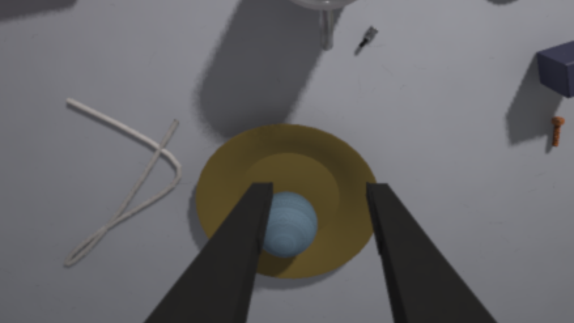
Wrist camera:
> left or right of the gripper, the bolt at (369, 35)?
Looks like right.
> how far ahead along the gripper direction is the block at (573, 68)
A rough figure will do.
That'd be 19 centimeters.
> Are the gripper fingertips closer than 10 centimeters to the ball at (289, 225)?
nope
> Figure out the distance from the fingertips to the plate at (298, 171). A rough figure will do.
Around 27 centimeters, I'd say.
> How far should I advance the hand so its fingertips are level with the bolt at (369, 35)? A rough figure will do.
23 centimeters from the fingertips.
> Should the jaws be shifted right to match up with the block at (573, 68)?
yep
